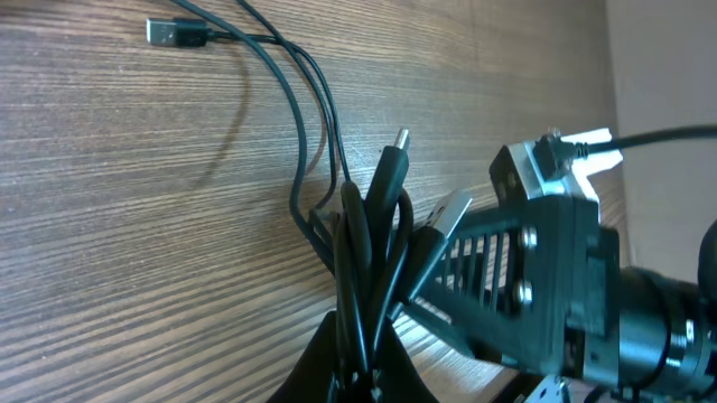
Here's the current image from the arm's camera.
**Question:** Depth-wise, how much farther is the point at [406, 185] than the point at [127, 266]? No need to be exact. Spell it out.
**Answer:** five inches

**Question:** Depth-wise, how much farther is the point at [306, 308] than the point at [639, 330]? No need to be exact. Spell it out.
**Answer:** three inches

**Question:** Depth-wise, how much farther is the point at [422, 71] than the point at [454, 307]? No need to be exact. Spell it out.
**Answer:** seven inches

**Question:** If you measured straight from the point at [422, 71] to the point at [95, 57] with a ruler, what would you get? No need to be exact. Spell it out.
**Answer:** ten inches

**Question:** From where this photo was taken, how far away is the point at [95, 57]? No need to be exact. Spell it out.
**Answer:** seven inches

